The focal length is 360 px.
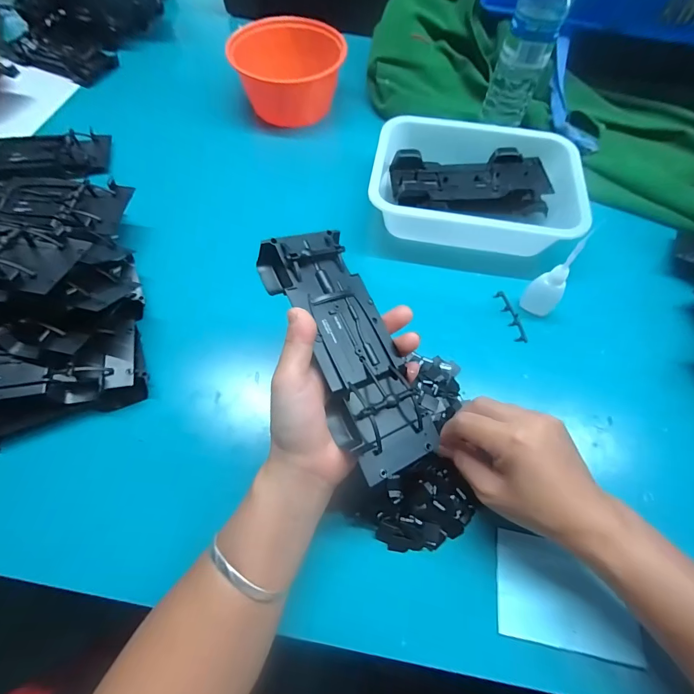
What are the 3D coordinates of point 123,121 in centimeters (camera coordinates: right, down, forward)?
(-34.3, -34.6, 55.4)

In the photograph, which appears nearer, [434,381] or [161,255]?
[434,381]

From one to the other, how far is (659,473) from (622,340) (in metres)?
0.134

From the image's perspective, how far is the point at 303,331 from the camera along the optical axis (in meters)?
0.239

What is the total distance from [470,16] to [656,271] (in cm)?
45.1

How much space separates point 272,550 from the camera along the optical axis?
0.784 feet

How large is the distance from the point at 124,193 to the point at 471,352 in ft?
1.414

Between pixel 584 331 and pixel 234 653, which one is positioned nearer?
pixel 234 653

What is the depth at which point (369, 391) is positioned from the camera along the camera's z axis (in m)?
0.273

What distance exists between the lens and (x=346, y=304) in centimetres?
28.4

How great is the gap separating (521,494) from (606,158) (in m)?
0.524

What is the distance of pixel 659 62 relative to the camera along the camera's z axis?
1.988 feet

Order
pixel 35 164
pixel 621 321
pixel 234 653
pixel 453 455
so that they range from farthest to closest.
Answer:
pixel 35 164
pixel 621 321
pixel 453 455
pixel 234 653

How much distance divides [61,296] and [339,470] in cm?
26.7

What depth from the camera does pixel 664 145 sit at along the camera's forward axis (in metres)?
0.520

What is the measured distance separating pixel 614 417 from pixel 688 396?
72 mm

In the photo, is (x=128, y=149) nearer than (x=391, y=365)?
No

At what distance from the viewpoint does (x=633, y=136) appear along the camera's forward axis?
532 millimetres

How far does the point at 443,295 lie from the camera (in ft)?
1.397

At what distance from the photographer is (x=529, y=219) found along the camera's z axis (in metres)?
0.463

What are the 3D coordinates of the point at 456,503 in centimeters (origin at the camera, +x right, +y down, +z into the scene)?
(9.2, 13.2, 30.5)

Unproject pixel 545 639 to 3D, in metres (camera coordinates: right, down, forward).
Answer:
(0.149, 0.219, 0.271)

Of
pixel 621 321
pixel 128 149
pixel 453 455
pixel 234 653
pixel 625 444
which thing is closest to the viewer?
pixel 234 653
